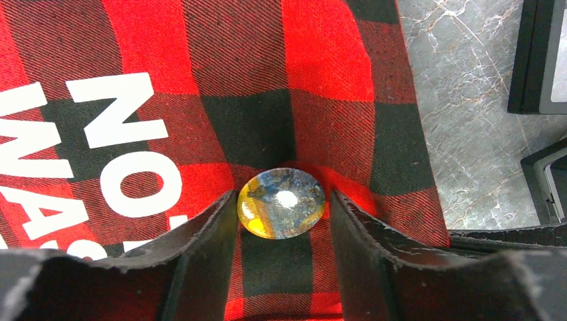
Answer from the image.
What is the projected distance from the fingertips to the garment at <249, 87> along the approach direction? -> 2.4cm
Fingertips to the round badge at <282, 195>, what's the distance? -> 1.6cm
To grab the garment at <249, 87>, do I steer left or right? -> left
